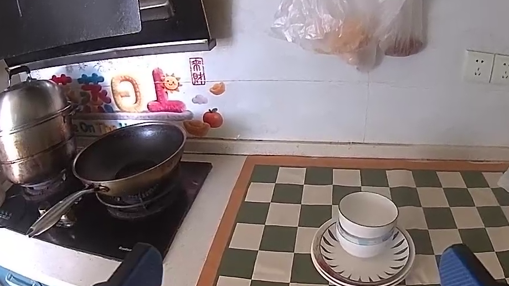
### Within the frame, could more equal-width items be lined up side by side to the right of the large white bowl at column 366, row 216 than to its left?
no

### For the longest reach from an image edge to the blue-leaf patterned plate at column 381, row 271, should the arm enter from the right or left edge?
left

### Measured horizontally, which side edge of the photo is a longer distance from the pan at column 132, row 159: right or left?
right

### If the camera had to face away from the pan at column 132, row 159, which way would it rotate, left or right?
right

